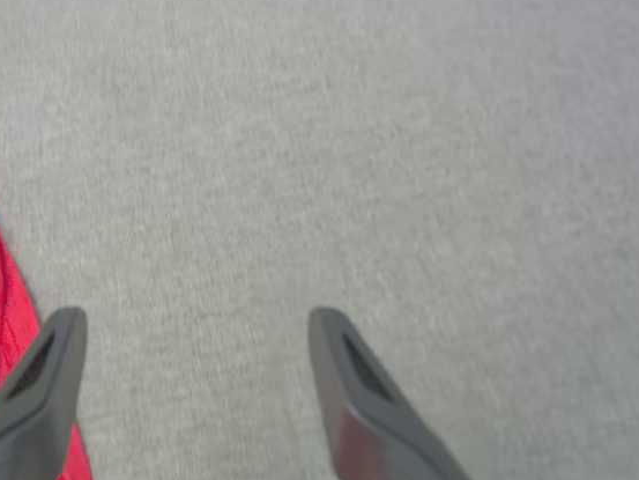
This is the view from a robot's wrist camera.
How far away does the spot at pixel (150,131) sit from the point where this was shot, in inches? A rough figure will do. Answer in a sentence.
The camera is separated from the spot at pixel (150,131) by 9 inches.

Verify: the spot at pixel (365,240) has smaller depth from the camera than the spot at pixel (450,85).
Yes

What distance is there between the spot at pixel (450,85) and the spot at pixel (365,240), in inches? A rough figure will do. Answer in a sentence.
distance from the spot at pixel (450,85) to the spot at pixel (365,240) is roughly 3 inches

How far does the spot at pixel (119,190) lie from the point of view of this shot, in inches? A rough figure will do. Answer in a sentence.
Looking through the camera, the spot at pixel (119,190) is about 9 inches away.

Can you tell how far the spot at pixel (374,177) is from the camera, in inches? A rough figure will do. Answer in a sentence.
The spot at pixel (374,177) appears at a camera distance of 9 inches.

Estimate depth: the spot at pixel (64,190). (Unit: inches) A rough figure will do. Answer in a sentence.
In camera coordinates, the spot at pixel (64,190) has a depth of 9 inches.

